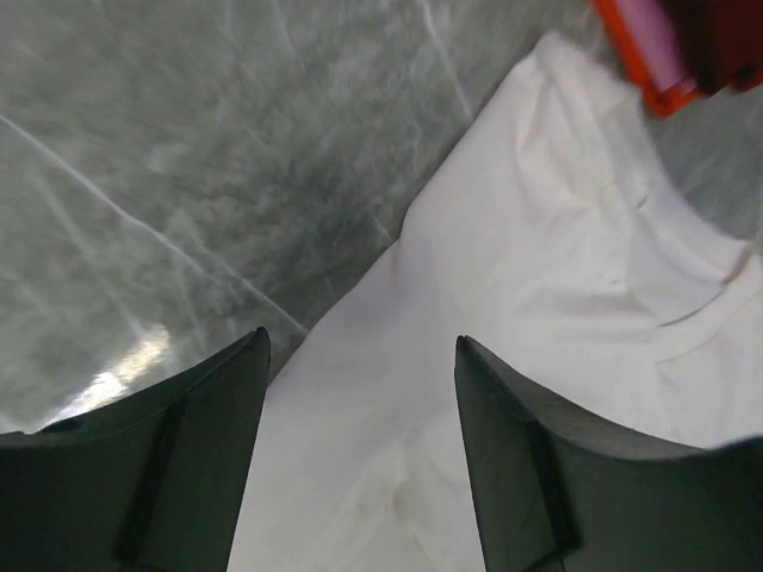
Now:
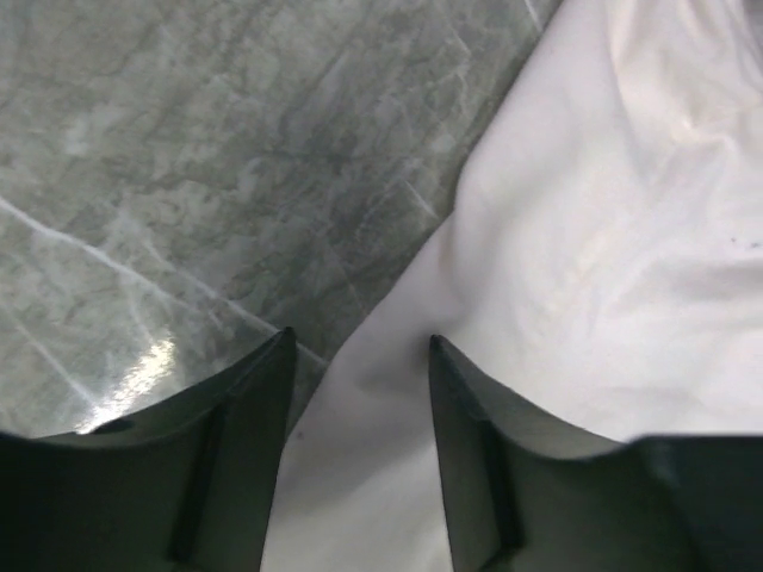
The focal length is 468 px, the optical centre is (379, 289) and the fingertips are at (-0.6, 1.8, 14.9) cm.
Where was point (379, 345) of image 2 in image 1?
[343, 321]
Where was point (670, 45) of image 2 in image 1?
[553, 141]
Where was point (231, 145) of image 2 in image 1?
[256, 176]
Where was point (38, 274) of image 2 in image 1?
[120, 246]
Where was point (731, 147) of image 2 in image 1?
[596, 210]
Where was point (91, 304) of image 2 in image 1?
[151, 270]
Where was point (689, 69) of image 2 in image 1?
[566, 158]
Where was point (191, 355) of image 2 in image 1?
[212, 312]
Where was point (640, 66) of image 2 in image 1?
[535, 152]
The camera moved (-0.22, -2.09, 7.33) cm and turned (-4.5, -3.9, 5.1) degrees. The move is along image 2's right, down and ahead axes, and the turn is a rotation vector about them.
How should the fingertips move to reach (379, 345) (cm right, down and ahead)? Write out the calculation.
In image 1: (343, 321)
Lens distortion: small
With the camera's turn undone = (343, 321) rotated by (4.5, 3.9, -5.1) degrees = (376, 286)
Parallax in y = 286 − 345 = -59 px
Pixels from centre = 286 − 289 = -3 px
Depth = (focal length × move down − pixels from centre × move ahead) / parallax = (468 × (-2.09) − (-3) × 7.33) / (-59) = (-978.12 − (-21.99)) / (-59) = -956.13 / (-59) = 16.2 cm
Right of the camera = (x − centre x) × depth / focal length = (379 − 379) × 16.2 / 468 = 0.0 cm
Down from the camera = (y − centre y) × depth / focal length = (345 − 289) × 16.2 / 468 = 1.9 cm
From the fingertips = (right, down, depth) − fingertips = (0.0, 1.9, 16.2) − (-0.6, 1.8, 14.9) = (0.6, 0.1, 1.3) cm
Between the fingers? maybe
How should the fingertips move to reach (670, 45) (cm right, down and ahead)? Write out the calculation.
In image 1: (553, 141)
Lens distortion: small
With the camera's turn undone = (553, 141) rotated by (4.5, 3.9, -5.1) degrees = (580, 77)
Parallax in x = 580 − 670 = -90 px
Pixels from centre = 580 − 379 = 201 px
Depth = (focal length × move right − pixels from centre × move ahead) / parallax = (468 × (-0.22) − 201 × 7.33) / (-90) = (-102.96 − 1473.33) / (-90) = -1576.29 / (-90) = 17.5 cm
Right of the camera ≈ 11.1 cm
Down from the camera ≈ -9.3 cm
From the fingertips = (right, down, depth) − fingertips = (11.1, -9.3, 17.5) − (-0.6, 1.8, 14.9) = (11.7, -11.1, 2.6) cm
Between the fingers? no
